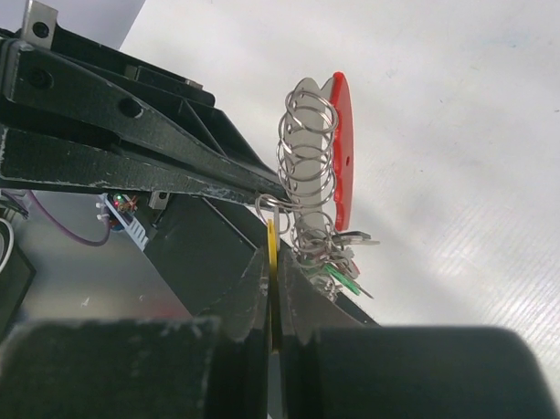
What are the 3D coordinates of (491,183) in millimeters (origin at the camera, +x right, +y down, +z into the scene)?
(199, -24, 333)

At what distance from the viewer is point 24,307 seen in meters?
0.70

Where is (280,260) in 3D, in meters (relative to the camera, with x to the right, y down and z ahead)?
(0.000, 0.018, 0.123)

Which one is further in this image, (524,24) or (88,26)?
(88,26)

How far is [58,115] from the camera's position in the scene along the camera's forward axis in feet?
0.47

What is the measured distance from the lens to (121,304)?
559 mm

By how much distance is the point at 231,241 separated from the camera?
0.47 metres

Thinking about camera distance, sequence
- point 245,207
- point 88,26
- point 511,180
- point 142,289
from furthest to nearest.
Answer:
1. point 88,26
2. point 142,289
3. point 245,207
4. point 511,180

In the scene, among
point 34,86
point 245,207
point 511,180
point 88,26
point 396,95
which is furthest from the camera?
point 88,26

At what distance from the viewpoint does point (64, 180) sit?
14.8 centimetres

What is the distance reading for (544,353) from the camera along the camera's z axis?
0.968 feet

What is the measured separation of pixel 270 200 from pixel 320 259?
0.160 feet

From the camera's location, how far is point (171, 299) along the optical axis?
50.9cm

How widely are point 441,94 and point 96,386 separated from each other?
16.06 inches

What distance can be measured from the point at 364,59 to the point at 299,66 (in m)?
0.09

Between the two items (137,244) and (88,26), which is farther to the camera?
(88,26)

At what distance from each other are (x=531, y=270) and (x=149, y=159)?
1.062 feet

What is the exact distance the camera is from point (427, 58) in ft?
1.25

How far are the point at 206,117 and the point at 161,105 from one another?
1.08 inches

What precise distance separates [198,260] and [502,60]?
421mm

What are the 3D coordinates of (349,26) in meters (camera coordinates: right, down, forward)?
(0.085, -0.224, 0.436)

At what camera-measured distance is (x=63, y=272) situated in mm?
650

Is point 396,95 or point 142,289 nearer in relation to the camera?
point 396,95
